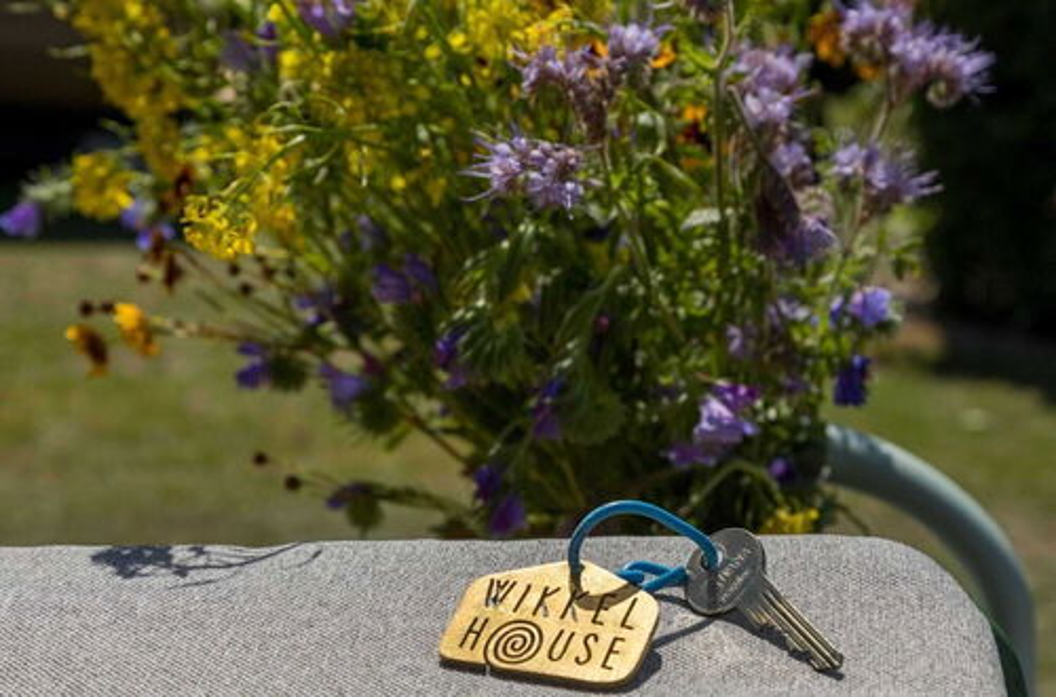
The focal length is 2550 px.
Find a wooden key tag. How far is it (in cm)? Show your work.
Position in the image: (554, 626)
Edges: (448, 624), (655, 626)
Size in the image = sqrt((655 - 448)**2 + (626 - 624)**2) = 207 px
Actual size ~ 5.9 cm
Distance from the camera = focal length * actual size / size in the image = 2550 * 5.9 / 207 = 72.7 cm
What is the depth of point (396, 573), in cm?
76.9
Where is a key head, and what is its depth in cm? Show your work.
Position in the image: (727, 573)
Edges: (693, 609), (755, 537)
Size in the image = sqrt((755 - 693)**2 + (609 - 537)**2) = 95 px
Actual size ~ 2.7 cm
Distance from the camera = focal length * actual size / size in the image = 2550 * 2.7 / 95 = 72.5 cm
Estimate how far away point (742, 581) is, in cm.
73.3
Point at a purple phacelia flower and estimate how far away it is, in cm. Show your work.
Position in the image: (531, 172)
Edges: (467, 170), (581, 180)
Size in the image = sqrt((581 - 467)**2 + (180 - 170)**2) = 114 px
Actual size ~ 3.8 cm
Distance from the camera = focal length * actual size / size in the image = 2550 * 3.8 / 114 = 85.0 cm
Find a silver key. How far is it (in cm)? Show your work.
Position in the image: (752, 596)
Edges: (695, 550), (839, 666)
Size in the image = sqrt((839 - 695)**2 + (666 - 550)**2) = 185 px
Actual size ~ 5.3 cm
Distance from the camera = focal length * actual size / size in the image = 2550 * 5.3 / 185 = 73.1 cm
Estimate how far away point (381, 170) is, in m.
0.968
